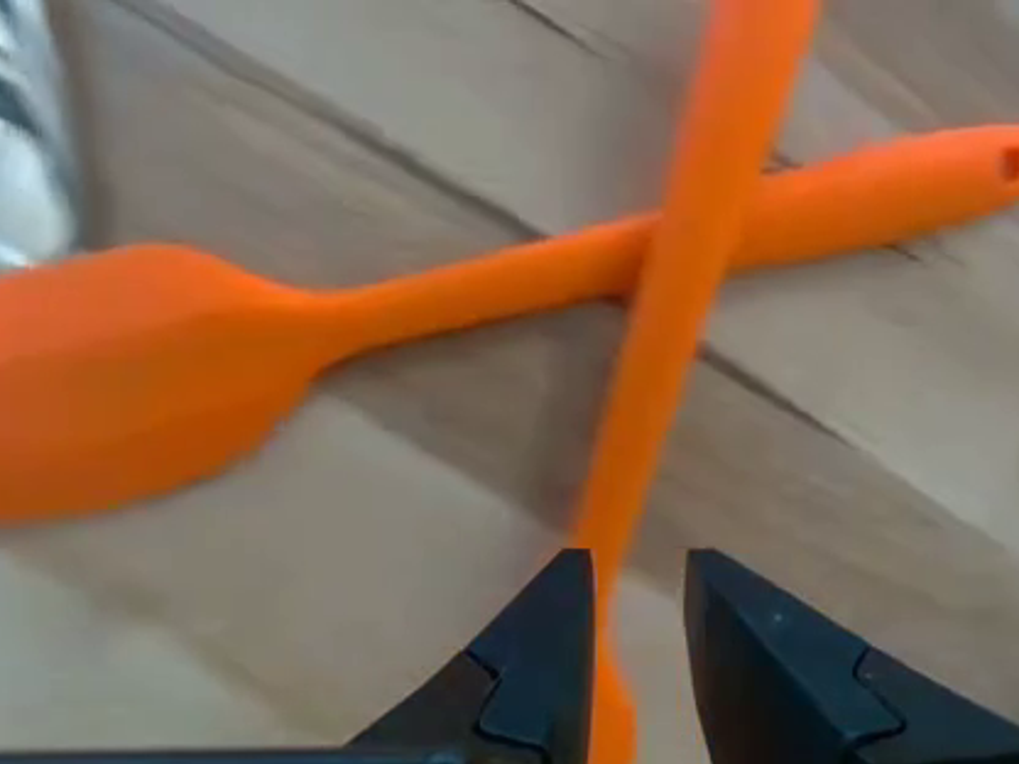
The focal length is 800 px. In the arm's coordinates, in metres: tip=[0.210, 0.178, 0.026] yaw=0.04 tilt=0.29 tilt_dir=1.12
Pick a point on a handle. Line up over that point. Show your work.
Handle: at (927, 182)
Spot straight below the gripper: (607, 526)
Gap right in the image ≈ 0.061 m
Gap up in the image ≈ 0.062 m
Image right, in the arm's axes = (cos(yaw), sin(yaw)) = (cos(0.04), sin(0.04)) = (0.999, 0.040)
Image up, in the arm's axes = (-sin(yaw), cos(yaw)) = (-0.040, 0.999)
Move = gap right · image right + gap up · image up = 0.061 · (0.999, 0.040) + 0.062 · (-0.040, 0.999) = (0.058, 0.064) m
Goal = tip + move = (0.210, 0.178) + (0.058, 0.064) = (0.268, 0.242) m
Length of the move = √(0.058² + 0.064²) = 0.086 m
Lined up to begin with (within 0.02 m)? 0.086 ≥ 0.02, so no
